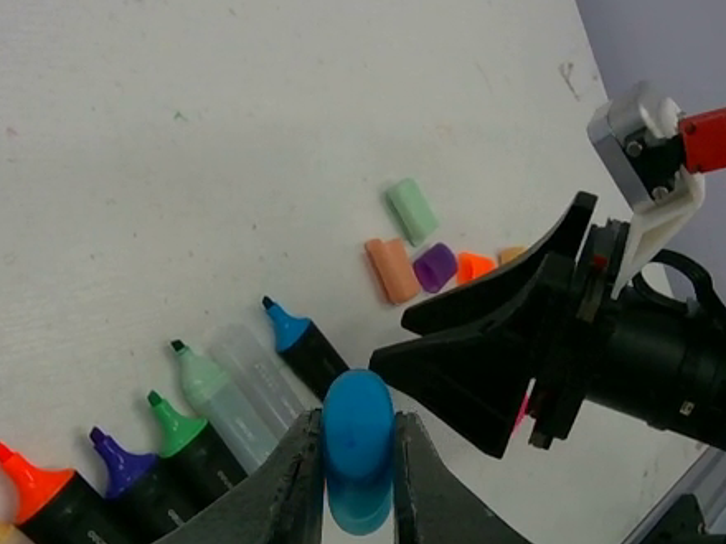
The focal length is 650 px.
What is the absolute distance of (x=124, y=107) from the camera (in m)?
0.334

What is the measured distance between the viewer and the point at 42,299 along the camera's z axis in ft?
0.921

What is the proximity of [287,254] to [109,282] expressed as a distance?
10.5cm

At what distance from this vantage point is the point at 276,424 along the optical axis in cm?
32.7

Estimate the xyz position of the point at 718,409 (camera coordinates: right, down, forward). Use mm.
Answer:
(148, 57, 254)

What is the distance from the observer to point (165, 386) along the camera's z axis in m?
0.304

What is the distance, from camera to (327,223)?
40.3 centimetres

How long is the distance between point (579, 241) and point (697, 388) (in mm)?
86

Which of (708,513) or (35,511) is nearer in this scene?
(35,511)

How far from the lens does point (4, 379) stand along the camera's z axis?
0.859 ft

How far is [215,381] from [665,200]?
0.711 feet

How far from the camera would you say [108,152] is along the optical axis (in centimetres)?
32.1

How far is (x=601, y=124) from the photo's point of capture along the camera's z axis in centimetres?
24.1

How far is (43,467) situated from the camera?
0.261 meters

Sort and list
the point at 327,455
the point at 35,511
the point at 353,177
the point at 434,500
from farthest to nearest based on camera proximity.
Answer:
the point at 353,177
the point at 35,511
the point at 327,455
the point at 434,500

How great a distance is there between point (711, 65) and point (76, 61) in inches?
27.19

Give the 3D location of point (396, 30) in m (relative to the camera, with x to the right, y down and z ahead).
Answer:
(0.027, -0.188, 0.512)

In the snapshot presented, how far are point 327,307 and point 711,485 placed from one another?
0.541 m

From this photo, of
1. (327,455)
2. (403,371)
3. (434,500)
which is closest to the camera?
(434,500)

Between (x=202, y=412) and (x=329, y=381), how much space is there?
0.244ft

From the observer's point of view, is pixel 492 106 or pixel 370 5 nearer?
pixel 370 5

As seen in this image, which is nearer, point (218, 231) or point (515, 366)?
point (515, 366)

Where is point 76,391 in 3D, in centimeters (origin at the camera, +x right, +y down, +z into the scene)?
(-12.2, 5.1, 27.8)
